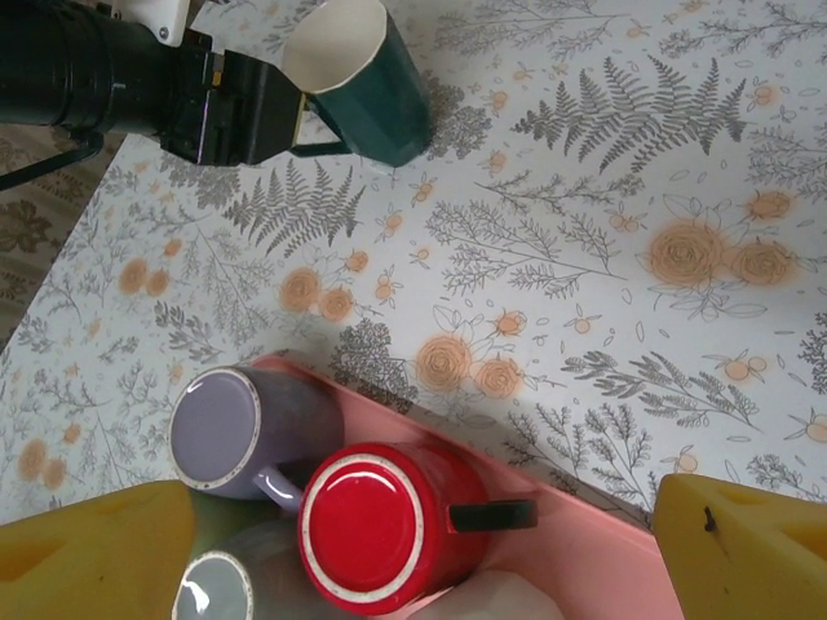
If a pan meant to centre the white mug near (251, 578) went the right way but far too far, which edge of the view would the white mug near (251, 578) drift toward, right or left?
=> right
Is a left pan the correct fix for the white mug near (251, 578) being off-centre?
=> yes
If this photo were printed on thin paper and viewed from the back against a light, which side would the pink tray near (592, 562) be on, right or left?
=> left
